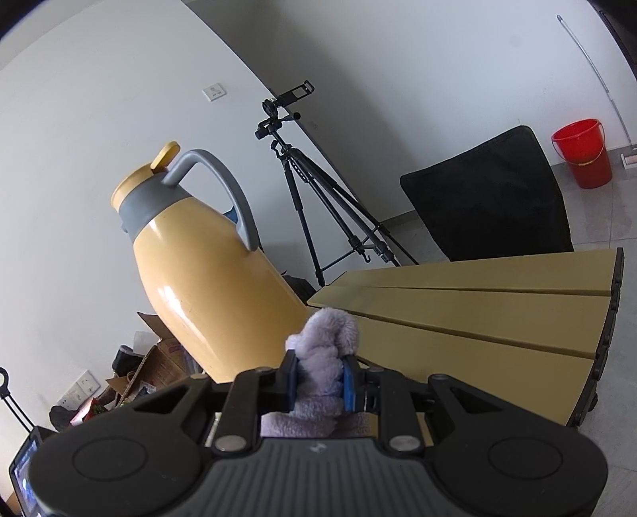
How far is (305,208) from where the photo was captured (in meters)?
1.20

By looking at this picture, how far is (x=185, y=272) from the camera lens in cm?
26.1

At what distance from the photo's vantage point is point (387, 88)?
1.83 metres

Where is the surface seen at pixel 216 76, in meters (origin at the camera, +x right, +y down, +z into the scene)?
(-0.507, -1.035, 1.119)

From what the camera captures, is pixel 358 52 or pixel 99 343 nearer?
pixel 99 343

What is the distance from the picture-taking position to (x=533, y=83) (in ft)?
3.51

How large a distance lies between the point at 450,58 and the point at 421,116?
21.51 inches

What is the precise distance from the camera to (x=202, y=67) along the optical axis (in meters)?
1.09

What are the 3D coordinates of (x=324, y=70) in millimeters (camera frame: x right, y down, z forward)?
(40, -1856, 2037)

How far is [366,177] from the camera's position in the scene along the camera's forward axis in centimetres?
266.2

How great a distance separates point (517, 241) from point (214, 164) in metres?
0.44

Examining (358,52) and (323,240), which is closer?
(323,240)

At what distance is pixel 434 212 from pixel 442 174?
109 millimetres

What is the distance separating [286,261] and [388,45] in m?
1.75

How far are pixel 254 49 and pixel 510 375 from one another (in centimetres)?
339.3

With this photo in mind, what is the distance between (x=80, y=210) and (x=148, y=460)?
1.34 meters

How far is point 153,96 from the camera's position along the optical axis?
101.0 centimetres

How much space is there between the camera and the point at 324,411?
4.43 inches

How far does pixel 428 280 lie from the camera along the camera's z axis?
35.7cm

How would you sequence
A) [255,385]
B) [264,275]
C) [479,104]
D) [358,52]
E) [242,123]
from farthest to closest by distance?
1. [358,52]
2. [479,104]
3. [242,123]
4. [264,275]
5. [255,385]

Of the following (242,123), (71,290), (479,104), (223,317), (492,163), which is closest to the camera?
(223,317)

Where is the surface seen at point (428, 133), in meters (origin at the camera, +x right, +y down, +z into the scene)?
(0.809, -1.144, 1.880)

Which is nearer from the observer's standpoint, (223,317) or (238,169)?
(223,317)
